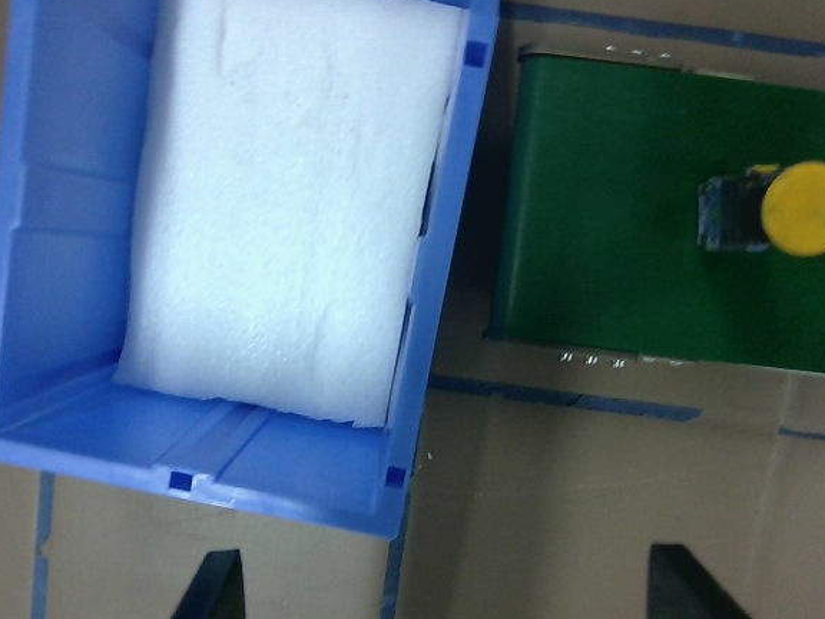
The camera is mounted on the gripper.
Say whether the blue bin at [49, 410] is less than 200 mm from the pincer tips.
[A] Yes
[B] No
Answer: B
